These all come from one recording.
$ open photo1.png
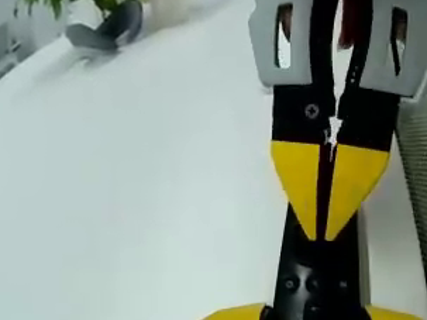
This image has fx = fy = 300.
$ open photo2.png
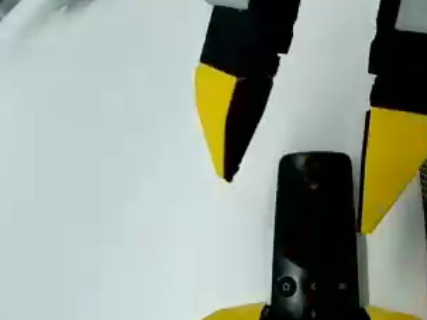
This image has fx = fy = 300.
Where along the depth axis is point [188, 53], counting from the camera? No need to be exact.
0.25 metres
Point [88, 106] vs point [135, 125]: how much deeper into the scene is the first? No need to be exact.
0.03 metres
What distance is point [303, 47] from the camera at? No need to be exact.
0.21 metres
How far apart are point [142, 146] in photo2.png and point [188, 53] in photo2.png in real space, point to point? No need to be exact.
0.10 metres
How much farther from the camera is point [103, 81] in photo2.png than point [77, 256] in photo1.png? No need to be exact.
0.08 metres
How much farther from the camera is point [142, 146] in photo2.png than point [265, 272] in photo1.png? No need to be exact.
0.06 metres
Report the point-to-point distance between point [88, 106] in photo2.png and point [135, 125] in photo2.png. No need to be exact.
0.07 metres
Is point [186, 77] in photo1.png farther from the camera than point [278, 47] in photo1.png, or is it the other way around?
point [186, 77] in photo1.png
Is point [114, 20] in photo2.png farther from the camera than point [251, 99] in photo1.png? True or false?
true
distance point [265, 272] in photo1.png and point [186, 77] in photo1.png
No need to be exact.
0.27 metres
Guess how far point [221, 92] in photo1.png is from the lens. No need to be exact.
0.31 metres
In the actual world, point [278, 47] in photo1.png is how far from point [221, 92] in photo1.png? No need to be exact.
0.19 metres
